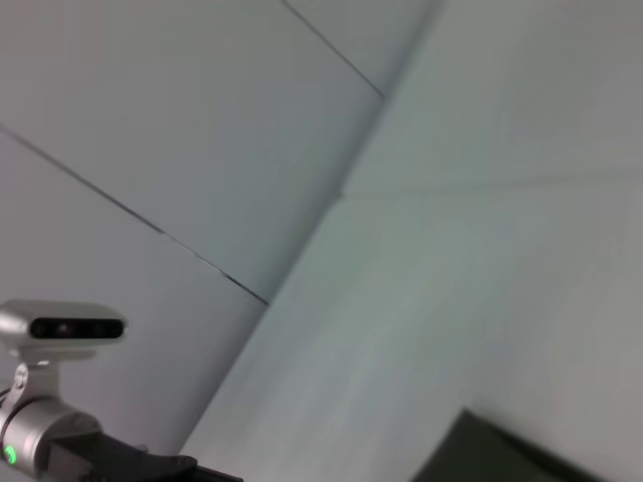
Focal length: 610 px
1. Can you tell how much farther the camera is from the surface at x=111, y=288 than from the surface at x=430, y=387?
roughly 12.3 inches
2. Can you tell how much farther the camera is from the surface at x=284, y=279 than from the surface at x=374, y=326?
roughly 12.0 inches
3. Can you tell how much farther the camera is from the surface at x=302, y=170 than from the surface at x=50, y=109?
roughly 7.2 inches
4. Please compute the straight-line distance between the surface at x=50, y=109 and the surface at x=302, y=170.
roughly 15.0 inches
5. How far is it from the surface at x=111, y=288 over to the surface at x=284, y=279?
roughly 10.6 inches
